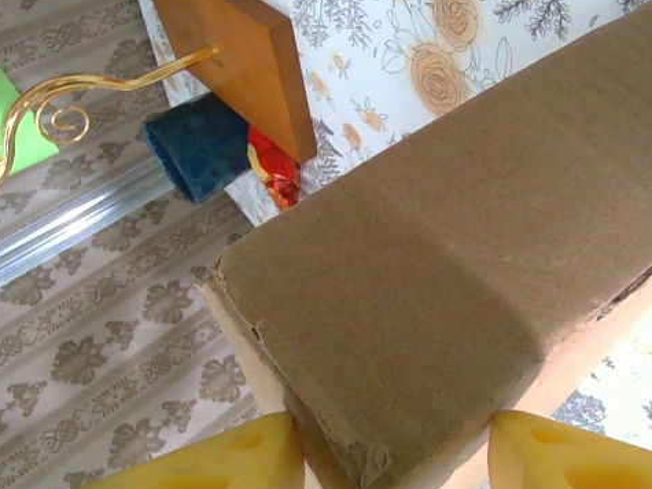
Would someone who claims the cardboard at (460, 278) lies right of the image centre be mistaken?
No.
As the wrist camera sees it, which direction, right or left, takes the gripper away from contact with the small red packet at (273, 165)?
Right.
